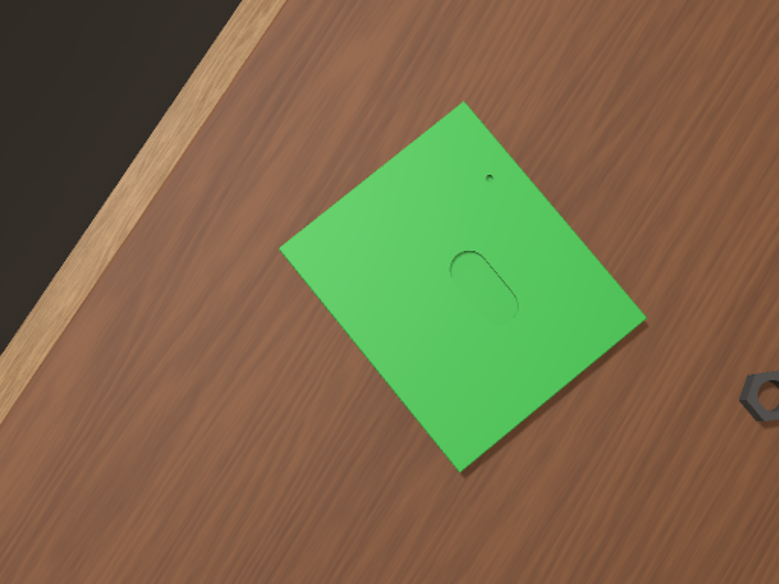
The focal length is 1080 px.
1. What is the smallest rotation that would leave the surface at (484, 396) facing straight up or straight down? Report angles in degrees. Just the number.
0
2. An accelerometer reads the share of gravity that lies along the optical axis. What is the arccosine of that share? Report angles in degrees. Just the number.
7
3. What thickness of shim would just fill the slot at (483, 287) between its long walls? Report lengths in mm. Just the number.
21
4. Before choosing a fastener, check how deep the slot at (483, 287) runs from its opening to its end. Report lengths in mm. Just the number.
3
